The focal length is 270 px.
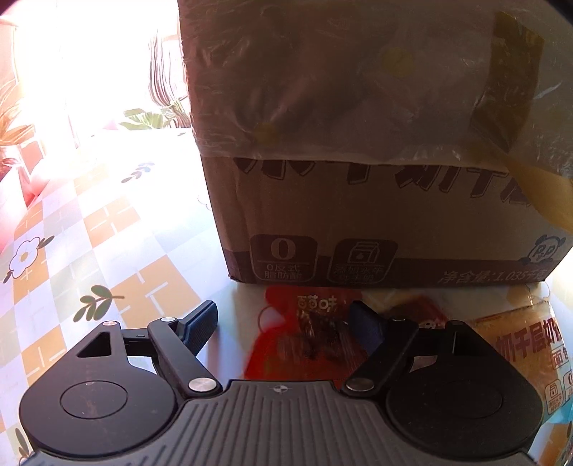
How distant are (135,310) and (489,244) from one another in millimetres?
234

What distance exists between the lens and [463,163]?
0.088 meters

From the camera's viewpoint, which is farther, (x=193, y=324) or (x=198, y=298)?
(x=198, y=298)

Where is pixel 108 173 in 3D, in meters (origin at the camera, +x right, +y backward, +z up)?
(-0.214, -0.274, 0.085)

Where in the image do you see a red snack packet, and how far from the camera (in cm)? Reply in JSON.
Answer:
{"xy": [304, 333], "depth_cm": 15.4}

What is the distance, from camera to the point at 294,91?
0.078m

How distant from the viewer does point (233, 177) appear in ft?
0.352

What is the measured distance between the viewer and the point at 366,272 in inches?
6.06

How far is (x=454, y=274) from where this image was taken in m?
0.152

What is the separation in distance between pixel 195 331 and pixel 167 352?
3.6 centimetres

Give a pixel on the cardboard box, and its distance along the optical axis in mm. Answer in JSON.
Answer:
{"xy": [376, 215], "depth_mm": 118}

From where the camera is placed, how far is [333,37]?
2.45 inches

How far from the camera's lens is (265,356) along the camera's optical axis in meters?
0.145

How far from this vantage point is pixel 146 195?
240mm

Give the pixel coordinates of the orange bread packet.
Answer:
(530, 351)

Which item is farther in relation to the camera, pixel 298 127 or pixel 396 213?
pixel 396 213

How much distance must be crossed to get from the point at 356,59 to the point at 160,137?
33.8 centimetres

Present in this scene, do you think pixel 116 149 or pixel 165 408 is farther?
pixel 116 149

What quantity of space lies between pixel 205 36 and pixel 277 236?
0.096 metres

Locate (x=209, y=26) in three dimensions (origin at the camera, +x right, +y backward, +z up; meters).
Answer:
(-0.023, -0.062, 0.068)
